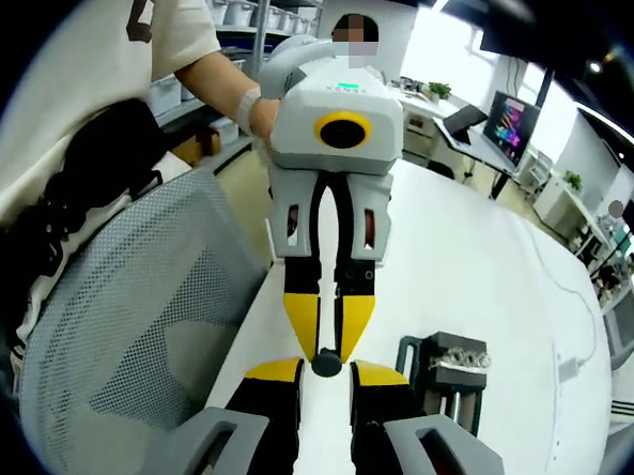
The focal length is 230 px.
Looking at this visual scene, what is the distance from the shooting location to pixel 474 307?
285 mm

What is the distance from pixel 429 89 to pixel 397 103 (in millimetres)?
3369

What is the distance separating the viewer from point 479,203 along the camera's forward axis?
0.514 m

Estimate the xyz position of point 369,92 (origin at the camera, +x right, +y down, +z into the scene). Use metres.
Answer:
(0.024, -0.069, 0.089)

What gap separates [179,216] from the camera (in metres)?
0.189

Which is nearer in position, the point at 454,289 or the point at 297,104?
the point at 297,104

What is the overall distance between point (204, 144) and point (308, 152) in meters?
1.835

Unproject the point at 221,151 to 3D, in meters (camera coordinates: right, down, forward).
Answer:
(-0.798, -0.730, 1.693)

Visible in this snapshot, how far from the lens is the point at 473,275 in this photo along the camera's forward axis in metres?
0.329

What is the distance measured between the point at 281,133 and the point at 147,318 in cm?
20.4

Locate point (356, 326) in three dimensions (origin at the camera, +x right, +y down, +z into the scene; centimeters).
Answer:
(2.4, 5.4, 12.9)

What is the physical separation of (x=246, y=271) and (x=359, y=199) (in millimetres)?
183

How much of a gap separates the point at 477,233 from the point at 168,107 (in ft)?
5.084

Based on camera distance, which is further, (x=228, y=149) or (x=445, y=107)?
(x=445, y=107)

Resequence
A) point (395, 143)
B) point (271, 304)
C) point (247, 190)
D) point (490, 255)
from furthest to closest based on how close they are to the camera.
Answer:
point (247, 190) > point (490, 255) > point (271, 304) > point (395, 143)

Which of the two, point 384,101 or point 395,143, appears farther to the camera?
point 395,143

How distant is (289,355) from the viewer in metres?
0.219

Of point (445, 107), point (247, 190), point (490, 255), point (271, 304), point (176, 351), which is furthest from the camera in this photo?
point (445, 107)

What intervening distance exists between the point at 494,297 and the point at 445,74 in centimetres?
412.2

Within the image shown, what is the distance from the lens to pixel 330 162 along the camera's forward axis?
0.430 ft

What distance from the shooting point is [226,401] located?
173 mm

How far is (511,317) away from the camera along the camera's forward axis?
0.904 ft

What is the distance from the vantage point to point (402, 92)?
208.5cm
